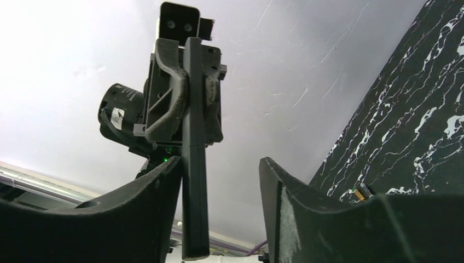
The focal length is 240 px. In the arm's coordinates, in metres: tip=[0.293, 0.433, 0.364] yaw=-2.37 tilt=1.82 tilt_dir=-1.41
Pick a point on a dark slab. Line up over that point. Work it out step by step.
Dark slab: at (194, 208)
Spot straight below the gripper: (219, 162)
Error right in the image: about -0.017 m
Error up in the image: about -0.034 m
Image right, in the arm's axes = (cos(yaw), sin(yaw)) = (cos(-2.37), sin(-2.37)) = (-0.717, -0.697)
Image up, in the arm's axes = (-sin(yaw), cos(yaw)) = (0.697, -0.717)
Move = error right * image right + error up * image up = -0.017 * (-0.717, -0.697) + (-0.034) * (0.697, -0.717) = (-0.012, 0.036) m
Target = tip + move = (0.293, 0.433) + (-0.012, 0.036) = (0.281, 0.469) m
Length of the move = sqrt((-0.012)^2 + 0.036^2) = 0.038 m
Lined up to begin with (within 0.02 m)? 0.038 >= 0.02, so no
